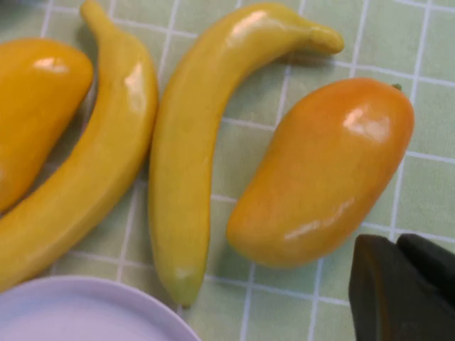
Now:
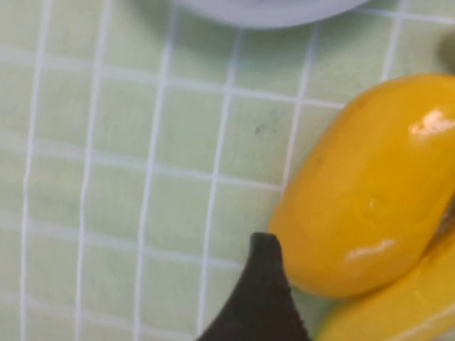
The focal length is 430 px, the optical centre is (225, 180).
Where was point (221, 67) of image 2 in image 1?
out of view
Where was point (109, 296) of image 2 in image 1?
out of view
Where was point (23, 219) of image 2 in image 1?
out of view
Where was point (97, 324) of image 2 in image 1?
out of view
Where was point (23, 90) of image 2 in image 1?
out of view
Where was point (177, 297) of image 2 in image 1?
out of view
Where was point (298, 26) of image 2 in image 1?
out of view
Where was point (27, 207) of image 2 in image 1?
out of view
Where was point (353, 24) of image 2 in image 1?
[15, 11]
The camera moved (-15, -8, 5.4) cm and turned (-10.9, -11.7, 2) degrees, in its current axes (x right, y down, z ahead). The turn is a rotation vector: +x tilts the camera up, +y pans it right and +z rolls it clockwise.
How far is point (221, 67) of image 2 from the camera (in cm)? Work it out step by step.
In image 1: out of view, so can't triangulate
Estimated depth ≈ 24.2 cm
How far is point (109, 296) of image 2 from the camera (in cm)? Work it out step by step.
In image 1: out of view, so can't triangulate
Estimated depth ≈ 27.3 cm
